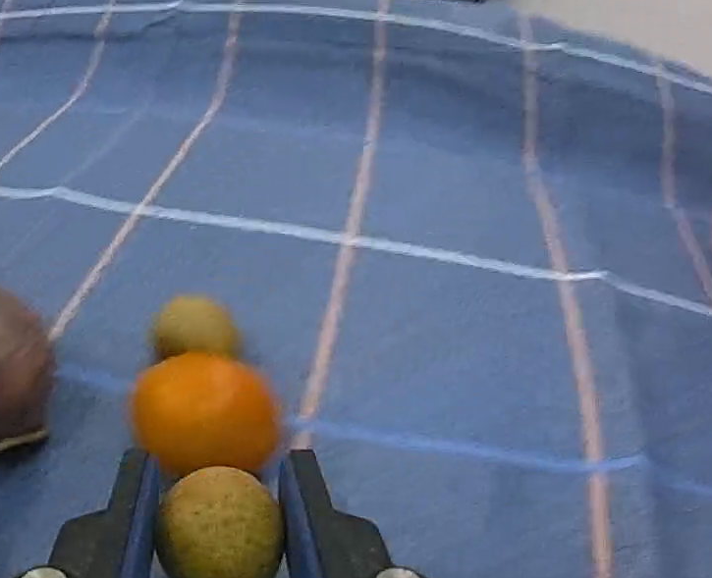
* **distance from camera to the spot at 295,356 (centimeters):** 19.2
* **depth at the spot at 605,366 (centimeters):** 20.1
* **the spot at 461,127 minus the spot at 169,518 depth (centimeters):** 22.8
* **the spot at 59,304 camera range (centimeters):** 19.5
